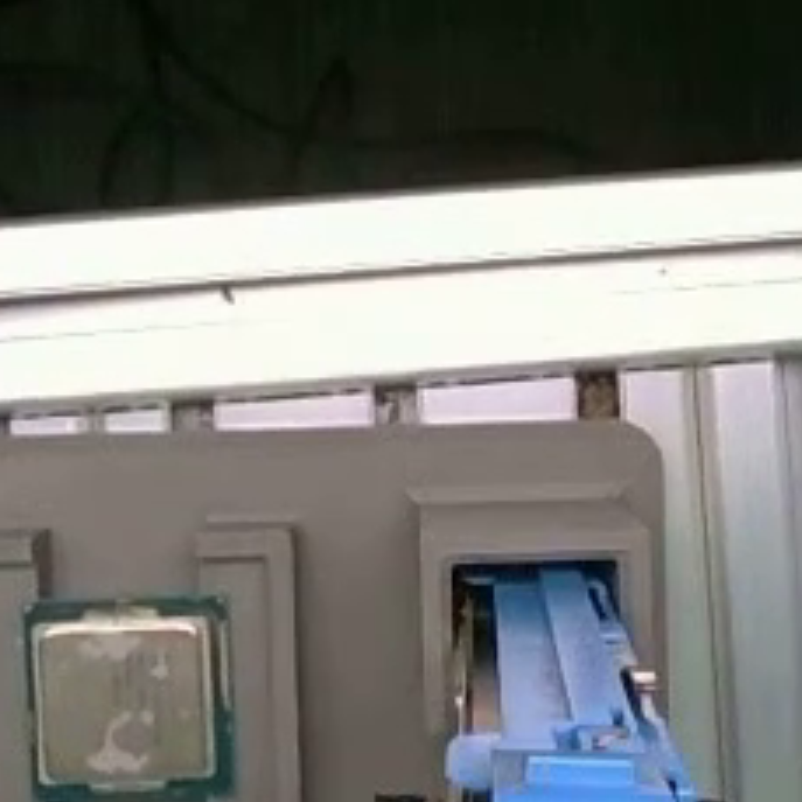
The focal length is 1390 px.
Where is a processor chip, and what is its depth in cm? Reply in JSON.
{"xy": [124, 674], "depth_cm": 25.3}
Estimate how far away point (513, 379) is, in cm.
27.5
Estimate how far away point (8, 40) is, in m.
1.082
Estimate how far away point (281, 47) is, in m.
1.087
